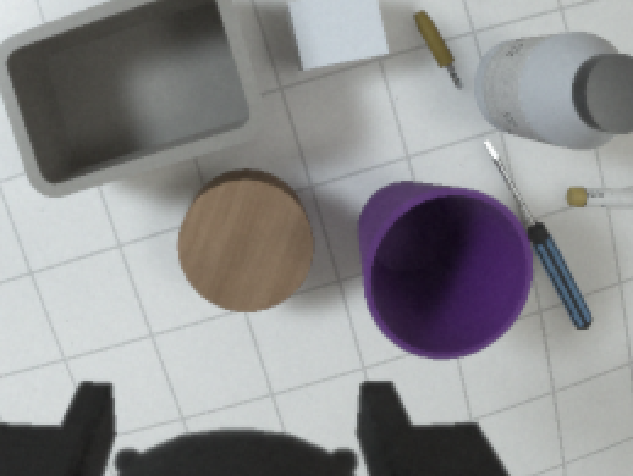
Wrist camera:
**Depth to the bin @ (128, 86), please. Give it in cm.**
34.4 centimetres.

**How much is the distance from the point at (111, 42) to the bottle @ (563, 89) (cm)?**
21.1 centimetres.

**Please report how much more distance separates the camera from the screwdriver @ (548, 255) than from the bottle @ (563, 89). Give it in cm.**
10.2 centimetres.

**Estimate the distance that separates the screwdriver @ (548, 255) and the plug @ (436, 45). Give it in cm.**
12.3 centimetres.

